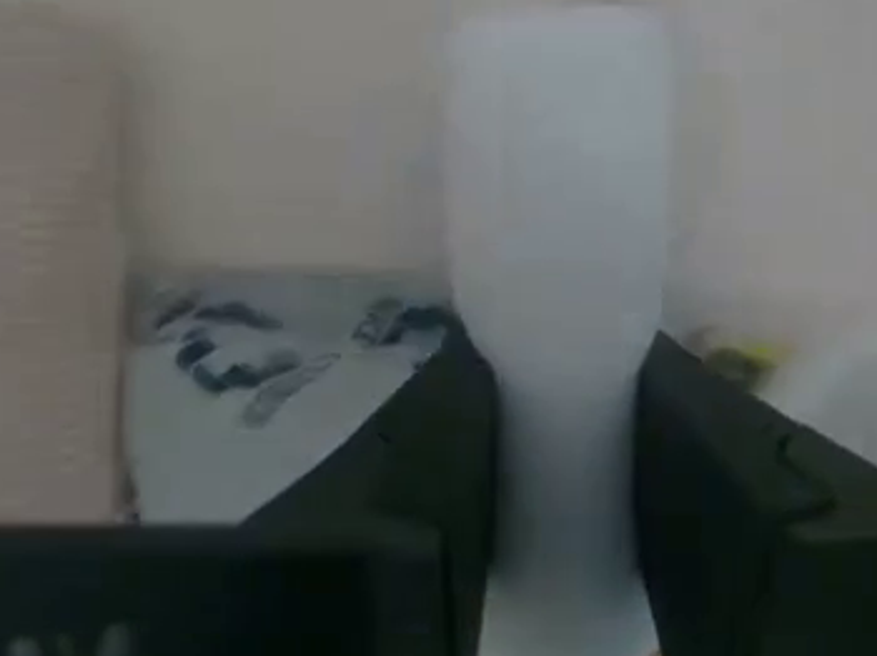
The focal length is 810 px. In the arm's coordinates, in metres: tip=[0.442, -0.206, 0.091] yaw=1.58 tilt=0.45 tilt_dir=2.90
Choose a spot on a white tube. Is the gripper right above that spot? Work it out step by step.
White tube: at (555, 269)
Where the gripper would land: (535, 377)
Offset right in the picture ≈ -0.003 m
Offset up in the picture ≈ 0.014 m
Picture right, in the arm's axes = (cos(yaw), sin(yaw)) = (cos(1.58), sin(1.58)) = (-0.009, 1.000)
Picture up, in the arm's axes = (-sin(yaw), cos(yaw)) = (-1.000, -0.009)
Move = offset right × picture right + offset up × picture up = -0.003 × (-0.009, 1.000) + 0.014 × (-1.000, -0.009) = (-0.014, -0.003) m
New position = tip + move = (0.442, -0.206) + (-0.014, -0.003) = (0.428, -0.209) m
Length of the move = √((-0.014)² + (-0.003)²) = 0.014 m
Lined up (within 0.02 m)? 0.014 < 0.02, so yes
